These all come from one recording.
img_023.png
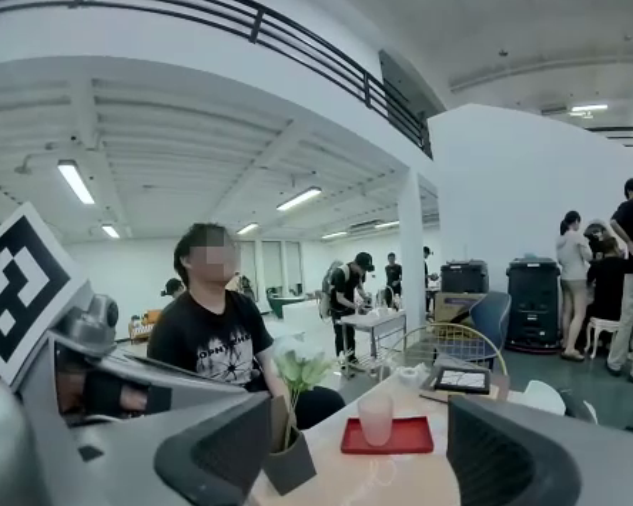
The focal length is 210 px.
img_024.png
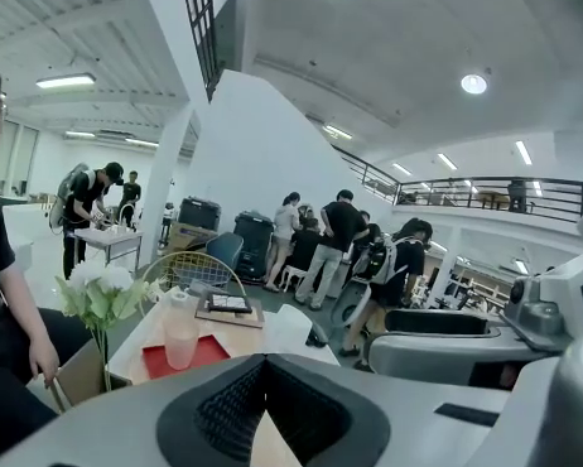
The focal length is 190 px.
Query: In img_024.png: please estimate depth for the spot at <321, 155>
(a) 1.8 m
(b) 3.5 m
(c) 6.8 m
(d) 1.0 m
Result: (b)
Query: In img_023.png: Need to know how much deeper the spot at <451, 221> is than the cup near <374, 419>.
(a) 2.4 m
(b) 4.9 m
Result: (a)
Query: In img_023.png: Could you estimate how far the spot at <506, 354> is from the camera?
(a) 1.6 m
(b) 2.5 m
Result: (a)
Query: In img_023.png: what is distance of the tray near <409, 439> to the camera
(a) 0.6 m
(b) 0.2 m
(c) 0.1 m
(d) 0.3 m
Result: (d)
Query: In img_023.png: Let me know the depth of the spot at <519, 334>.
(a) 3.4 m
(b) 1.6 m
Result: (b)
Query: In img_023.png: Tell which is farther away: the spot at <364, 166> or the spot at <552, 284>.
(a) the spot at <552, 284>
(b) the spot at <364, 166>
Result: (b)
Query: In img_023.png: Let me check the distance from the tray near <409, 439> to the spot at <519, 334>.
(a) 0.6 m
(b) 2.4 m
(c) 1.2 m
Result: (b)
